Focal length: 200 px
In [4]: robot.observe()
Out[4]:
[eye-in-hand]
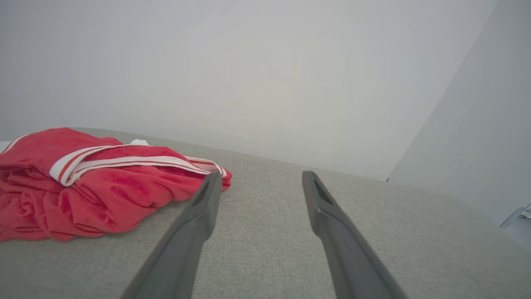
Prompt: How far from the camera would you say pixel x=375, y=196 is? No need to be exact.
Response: 351 mm

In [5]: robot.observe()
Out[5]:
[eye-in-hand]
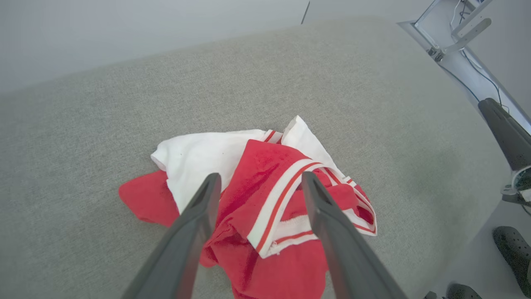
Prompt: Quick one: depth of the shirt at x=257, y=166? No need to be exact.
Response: 177 mm

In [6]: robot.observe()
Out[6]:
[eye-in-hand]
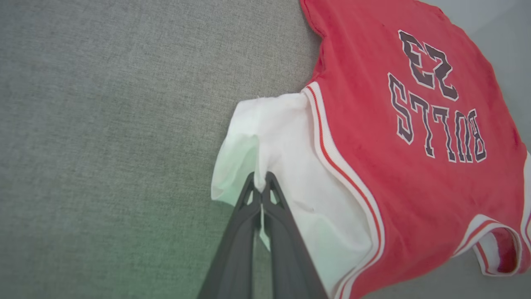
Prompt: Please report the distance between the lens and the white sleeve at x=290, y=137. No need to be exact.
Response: 127 mm

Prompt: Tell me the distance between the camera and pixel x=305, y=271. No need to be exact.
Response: 54 mm

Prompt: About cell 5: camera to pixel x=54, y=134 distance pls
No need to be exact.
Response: 226 mm

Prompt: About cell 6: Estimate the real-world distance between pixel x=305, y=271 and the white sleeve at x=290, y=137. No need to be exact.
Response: 82 mm

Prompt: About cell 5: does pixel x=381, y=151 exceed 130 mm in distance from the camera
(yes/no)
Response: Yes

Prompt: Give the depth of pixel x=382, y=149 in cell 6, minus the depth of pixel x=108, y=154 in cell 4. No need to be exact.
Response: -67 mm

